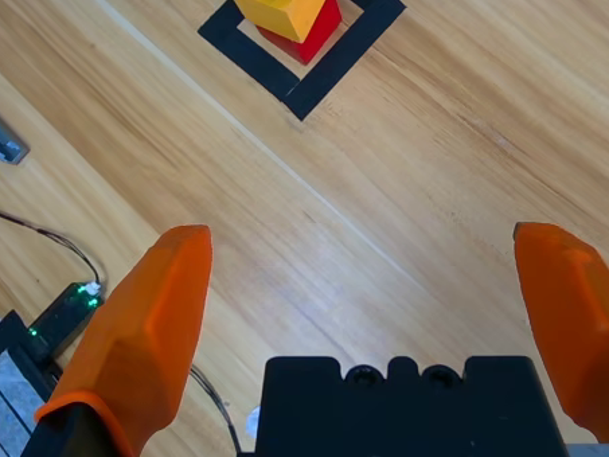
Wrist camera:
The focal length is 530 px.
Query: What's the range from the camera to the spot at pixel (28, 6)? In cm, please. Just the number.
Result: 39.9
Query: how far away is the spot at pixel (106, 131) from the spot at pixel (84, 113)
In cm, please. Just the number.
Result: 2.3
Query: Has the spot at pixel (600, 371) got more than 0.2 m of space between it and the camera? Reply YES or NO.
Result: NO
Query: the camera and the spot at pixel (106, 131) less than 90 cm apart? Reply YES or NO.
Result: YES
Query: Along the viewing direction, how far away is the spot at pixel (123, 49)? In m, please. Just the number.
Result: 0.379
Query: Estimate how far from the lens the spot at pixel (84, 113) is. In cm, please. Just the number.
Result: 38.0
